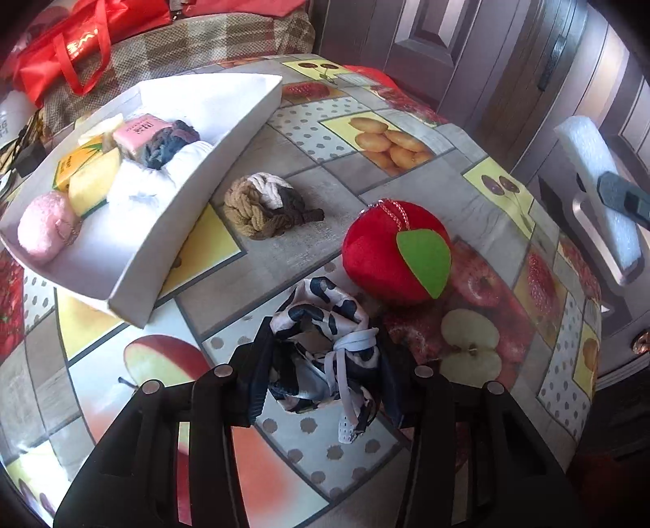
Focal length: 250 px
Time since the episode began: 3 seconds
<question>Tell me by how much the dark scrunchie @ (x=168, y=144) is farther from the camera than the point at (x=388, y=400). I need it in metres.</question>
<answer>About 0.078 m.</answer>
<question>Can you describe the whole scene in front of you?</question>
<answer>A table with a fruit-patterned covering holds a shallow white box containing scrunchies, a pink fuzzy ball and some small yellow and pink items. Nearby on the table are a red plush with a green leaf, a brown, white and dark scrunchie, and a black-and-white patterned scrunchie by the black gripper. A plaid cloth and red bags are at the far end, with dark paneled doors or cabinets behind.</answer>
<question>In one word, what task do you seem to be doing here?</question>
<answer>Tidying</answer>
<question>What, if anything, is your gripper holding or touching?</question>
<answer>The black-and-white patterned scrunchie is between the gripper's jaws.</answer>
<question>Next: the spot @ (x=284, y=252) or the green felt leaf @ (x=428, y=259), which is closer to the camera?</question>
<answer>The green felt leaf.</answer>
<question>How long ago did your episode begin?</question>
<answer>It began 3 seconds ago.</answer>
